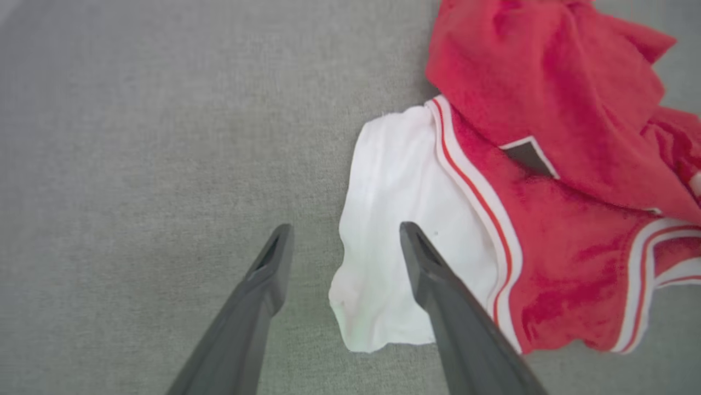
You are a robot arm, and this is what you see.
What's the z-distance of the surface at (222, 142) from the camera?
186 mm.

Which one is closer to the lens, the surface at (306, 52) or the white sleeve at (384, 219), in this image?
The white sleeve at (384, 219).

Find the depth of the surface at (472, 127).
175 mm.

